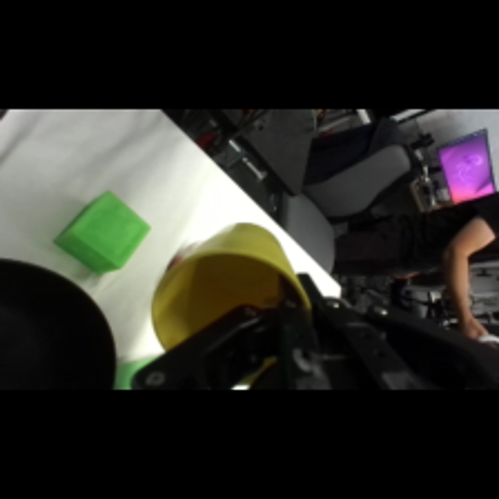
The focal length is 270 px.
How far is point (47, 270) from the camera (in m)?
0.20
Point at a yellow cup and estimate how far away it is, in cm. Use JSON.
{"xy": [228, 284], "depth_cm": 19.6}
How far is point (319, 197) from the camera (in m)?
1.28
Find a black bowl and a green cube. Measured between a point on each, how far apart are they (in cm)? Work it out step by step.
Black bowl: at (45, 328), depth: about 23.6 cm
Green cube: at (103, 232), depth: about 24.8 cm
Difference across the image: about 9.6 cm
Depth difference = 24.8 - 23.6 = 1.2 cm
Straight-line distance = sqrt(difference across the image^2 + depth difference^2) = sqrt(9.6^2 + 1.2^2) = 9.7 cm
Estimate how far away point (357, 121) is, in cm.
173.4
